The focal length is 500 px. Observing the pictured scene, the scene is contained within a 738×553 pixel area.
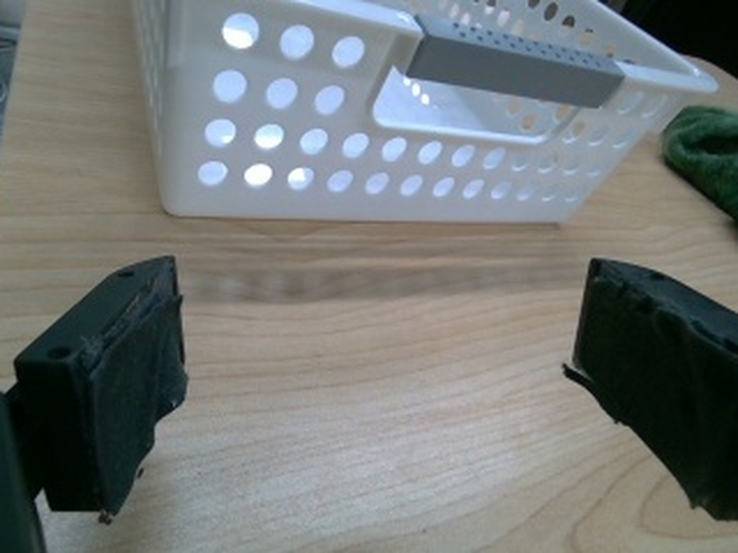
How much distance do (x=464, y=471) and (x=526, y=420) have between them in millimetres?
33

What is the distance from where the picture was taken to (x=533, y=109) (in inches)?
11.00

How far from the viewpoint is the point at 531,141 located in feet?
0.654

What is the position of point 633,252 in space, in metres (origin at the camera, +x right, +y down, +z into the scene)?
(0.134, -0.012, 0.266)

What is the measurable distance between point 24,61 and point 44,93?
2.6cm

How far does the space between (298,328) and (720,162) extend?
12.90 inches

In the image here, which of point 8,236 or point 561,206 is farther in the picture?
point 561,206

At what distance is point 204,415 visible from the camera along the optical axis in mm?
128

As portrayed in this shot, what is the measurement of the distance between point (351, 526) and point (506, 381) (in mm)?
76

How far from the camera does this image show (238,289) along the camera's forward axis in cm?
15.9

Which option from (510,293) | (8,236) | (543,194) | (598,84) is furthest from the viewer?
(543,194)

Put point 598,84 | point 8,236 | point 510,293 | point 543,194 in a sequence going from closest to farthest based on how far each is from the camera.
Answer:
point 8,236, point 598,84, point 510,293, point 543,194

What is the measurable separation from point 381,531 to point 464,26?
0.472 feet

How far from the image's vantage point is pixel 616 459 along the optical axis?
6.51 inches

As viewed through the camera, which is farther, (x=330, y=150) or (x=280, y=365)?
(x=330, y=150)

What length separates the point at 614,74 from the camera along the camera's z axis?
0.173 metres

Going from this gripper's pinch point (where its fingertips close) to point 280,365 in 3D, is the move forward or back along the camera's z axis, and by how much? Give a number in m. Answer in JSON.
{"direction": "forward", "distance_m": 0.032}

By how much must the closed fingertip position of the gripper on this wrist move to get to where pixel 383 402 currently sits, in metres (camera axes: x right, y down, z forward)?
(0.004, 0.030, 0.036)

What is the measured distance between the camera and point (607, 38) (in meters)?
0.239

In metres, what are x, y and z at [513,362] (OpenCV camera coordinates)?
(0.050, 0.030, 0.180)

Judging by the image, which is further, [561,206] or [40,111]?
[561,206]

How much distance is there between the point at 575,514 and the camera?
0.146 m

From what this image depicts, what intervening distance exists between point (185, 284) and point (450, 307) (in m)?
0.095

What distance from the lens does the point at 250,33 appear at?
0.136 m

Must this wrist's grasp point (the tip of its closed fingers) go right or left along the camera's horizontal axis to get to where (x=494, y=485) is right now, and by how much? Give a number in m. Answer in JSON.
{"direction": "right", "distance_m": 0.035}

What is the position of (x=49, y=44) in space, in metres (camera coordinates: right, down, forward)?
(-0.144, -0.105, 0.214)

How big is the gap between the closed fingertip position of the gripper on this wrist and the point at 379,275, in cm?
7.3
